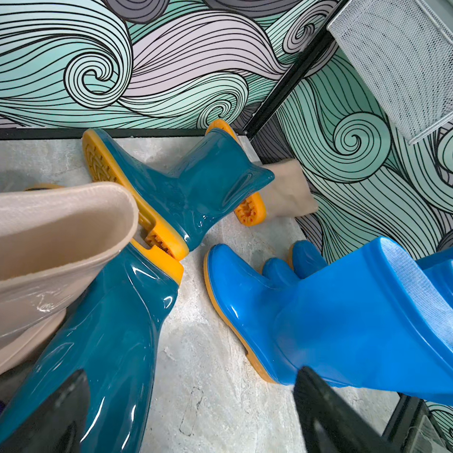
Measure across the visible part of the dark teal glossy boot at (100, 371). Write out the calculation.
Physical size ≈ 13.4 cm
Endpoints: (52, 339), (149, 404)
Size in the image = √((149 − 52)² + (404 − 339)²) = 117 px
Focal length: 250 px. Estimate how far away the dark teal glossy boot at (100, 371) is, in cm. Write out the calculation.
Depth = focal length × physical size ÷ size in the image = 250 × 13.4 ÷ 117 = 28.6 cm
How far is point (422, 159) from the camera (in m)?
0.514
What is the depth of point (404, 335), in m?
0.237
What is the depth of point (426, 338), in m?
0.225
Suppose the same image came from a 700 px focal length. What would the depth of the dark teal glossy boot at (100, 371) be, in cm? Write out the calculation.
Depth = focal length × physical size ÷ size in the image = 700 × 13.4 ÷ 117 = 80.2 cm
